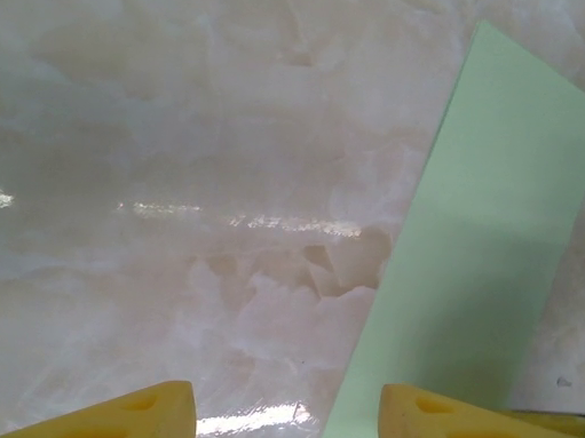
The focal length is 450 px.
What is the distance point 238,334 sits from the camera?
159 millimetres

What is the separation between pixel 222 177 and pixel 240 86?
31mm

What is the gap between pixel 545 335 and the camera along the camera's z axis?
9.30 inches

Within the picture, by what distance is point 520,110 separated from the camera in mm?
212

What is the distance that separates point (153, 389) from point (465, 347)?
6.61 inches

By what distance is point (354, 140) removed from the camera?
173mm

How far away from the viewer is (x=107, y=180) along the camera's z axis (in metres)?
0.135

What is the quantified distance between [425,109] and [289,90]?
62mm

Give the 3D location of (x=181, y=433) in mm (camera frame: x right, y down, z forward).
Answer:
(-21, 41, 82)

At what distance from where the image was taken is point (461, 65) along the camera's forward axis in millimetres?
193

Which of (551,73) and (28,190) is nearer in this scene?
(28,190)

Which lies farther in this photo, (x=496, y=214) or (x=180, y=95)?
(x=496, y=214)

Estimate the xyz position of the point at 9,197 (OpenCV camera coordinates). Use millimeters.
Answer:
(-79, -6, 124)

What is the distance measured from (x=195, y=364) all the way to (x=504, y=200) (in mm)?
157

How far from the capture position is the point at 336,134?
169mm

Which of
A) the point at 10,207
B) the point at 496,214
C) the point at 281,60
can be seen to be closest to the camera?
the point at 10,207

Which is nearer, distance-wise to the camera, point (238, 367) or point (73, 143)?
point (73, 143)

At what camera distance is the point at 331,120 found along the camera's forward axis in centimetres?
16.8

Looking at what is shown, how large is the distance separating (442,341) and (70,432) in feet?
0.559

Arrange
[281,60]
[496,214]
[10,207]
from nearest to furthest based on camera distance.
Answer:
[10,207]
[281,60]
[496,214]

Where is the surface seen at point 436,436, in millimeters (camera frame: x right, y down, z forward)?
(22, 33, 68)

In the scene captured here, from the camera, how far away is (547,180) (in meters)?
0.225
